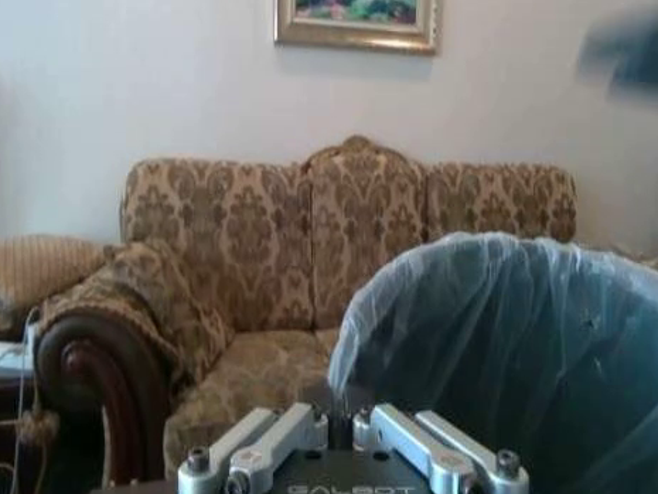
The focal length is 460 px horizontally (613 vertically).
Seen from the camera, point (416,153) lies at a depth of 7.6 ft.
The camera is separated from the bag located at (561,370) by 0.9 ft.
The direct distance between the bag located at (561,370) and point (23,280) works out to 5.4 ft.
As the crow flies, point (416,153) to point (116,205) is 4.7 ft.
